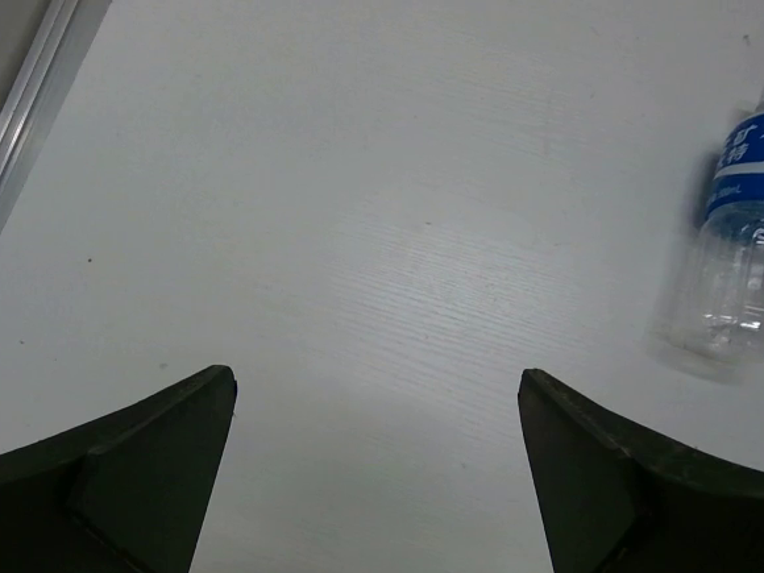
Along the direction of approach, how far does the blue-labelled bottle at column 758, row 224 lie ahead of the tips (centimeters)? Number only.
19.2
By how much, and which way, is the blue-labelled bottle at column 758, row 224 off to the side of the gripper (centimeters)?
right: 25.4
